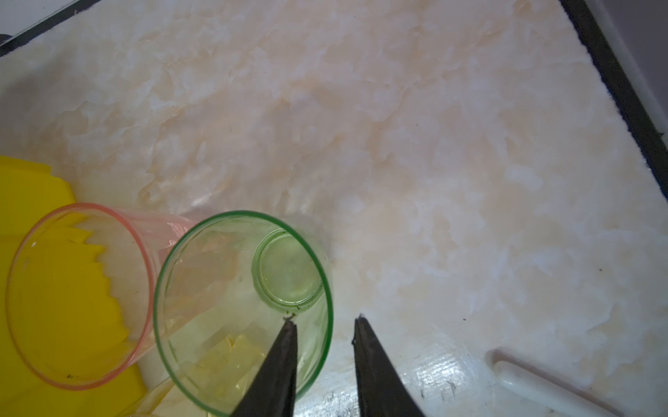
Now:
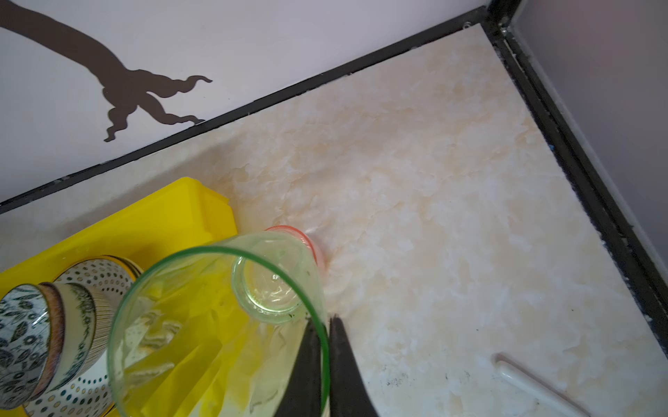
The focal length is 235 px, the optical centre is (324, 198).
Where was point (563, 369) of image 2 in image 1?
[587, 357]
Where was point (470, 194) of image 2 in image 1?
[447, 109]
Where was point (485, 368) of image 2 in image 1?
[478, 373]
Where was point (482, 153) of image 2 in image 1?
[463, 38]
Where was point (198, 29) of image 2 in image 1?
out of view
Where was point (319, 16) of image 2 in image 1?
out of view
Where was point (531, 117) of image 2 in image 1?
out of view
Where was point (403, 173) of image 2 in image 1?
[340, 86]
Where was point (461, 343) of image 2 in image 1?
[442, 343]
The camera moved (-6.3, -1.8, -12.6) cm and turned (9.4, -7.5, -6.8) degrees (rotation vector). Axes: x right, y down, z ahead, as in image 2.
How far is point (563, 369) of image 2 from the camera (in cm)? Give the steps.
Match in image 1: (587, 357)
Lens distortion: small, but non-square pixels can throw off triangulation
Depth ≈ 24.4 cm
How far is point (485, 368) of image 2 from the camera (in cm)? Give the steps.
Match in image 1: (478, 373)
Lens distortion: small, but non-square pixels can throw off triangulation
Depth ≈ 25.9 cm
